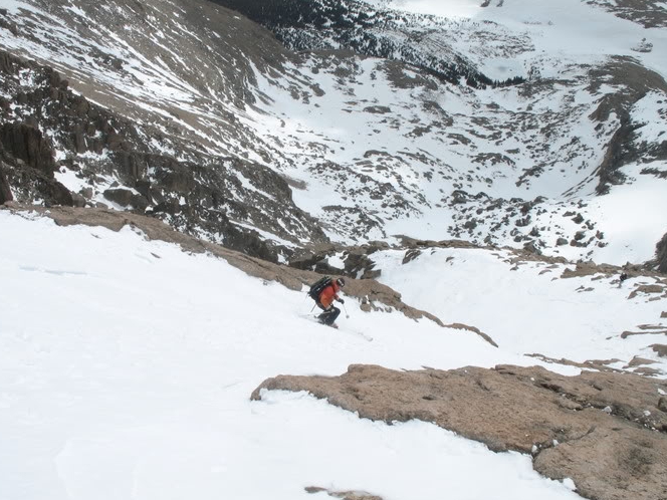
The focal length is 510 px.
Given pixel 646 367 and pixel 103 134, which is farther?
pixel 103 134

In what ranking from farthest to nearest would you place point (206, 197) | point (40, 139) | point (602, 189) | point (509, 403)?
point (602, 189), point (206, 197), point (40, 139), point (509, 403)

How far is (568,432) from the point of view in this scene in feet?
19.3

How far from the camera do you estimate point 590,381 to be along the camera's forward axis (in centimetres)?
847

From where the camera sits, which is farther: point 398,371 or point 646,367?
point 646,367

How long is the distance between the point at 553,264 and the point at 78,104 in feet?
90.2

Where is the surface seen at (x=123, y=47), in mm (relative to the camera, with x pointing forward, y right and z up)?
(60774, -25199, 24229)

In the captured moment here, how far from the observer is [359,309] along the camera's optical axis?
15.3m

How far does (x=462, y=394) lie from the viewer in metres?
6.75

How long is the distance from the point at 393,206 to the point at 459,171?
2090 centimetres

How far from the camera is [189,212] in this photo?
29640 mm

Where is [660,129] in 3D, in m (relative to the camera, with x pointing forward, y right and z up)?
(64.87, 40.78, 15.13)

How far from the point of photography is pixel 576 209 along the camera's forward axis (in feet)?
178

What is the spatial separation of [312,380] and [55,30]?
59702mm

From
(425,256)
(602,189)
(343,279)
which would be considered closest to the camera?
(343,279)

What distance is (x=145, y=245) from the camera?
1271 centimetres

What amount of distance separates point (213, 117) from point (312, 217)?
55.2ft

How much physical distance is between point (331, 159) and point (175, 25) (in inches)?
1302

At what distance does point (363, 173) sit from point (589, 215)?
96.4 feet

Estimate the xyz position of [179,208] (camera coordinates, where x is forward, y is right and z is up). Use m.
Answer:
(29.21, -8.82, 2.39)

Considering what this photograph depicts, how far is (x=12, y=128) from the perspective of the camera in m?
22.2

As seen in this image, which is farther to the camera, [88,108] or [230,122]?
[230,122]

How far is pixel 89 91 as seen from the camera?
133ft
